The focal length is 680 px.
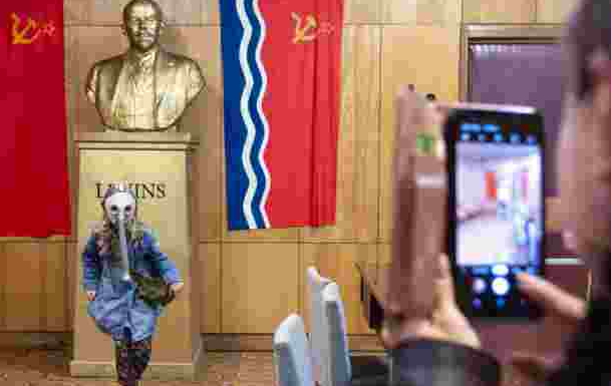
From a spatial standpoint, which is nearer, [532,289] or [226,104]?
[532,289]

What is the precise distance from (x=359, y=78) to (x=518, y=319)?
15.3 feet

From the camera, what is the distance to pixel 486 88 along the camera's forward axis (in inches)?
207

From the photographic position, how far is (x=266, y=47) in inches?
200

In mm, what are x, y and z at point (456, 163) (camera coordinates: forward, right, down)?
(618, 132, -25)

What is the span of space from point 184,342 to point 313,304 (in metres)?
1.74

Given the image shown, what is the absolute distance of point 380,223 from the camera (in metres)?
5.26

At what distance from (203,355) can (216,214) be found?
1.06 m

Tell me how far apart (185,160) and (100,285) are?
111cm

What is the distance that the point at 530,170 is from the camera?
0.68 meters

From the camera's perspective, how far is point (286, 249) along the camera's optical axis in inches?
206

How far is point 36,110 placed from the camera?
5.01 m

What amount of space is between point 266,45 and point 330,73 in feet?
1.71

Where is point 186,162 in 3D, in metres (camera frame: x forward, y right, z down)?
(4.53, -0.80, -0.20)

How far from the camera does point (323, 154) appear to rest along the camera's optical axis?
203 inches

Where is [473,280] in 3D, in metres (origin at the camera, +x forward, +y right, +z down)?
(0.65, 0.15, 0.08)

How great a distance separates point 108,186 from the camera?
13.9 feet

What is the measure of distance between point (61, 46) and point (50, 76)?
0.79 feet

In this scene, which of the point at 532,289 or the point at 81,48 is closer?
the point at 532,289

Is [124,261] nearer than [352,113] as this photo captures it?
Yes

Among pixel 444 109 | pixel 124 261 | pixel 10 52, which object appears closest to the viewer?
pixel 444 109

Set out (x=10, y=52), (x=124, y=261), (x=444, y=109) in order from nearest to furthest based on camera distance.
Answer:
(x=444, y=109), (x=124, y=261), (x=10, y=52)

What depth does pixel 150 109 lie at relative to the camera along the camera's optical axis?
4.66 m
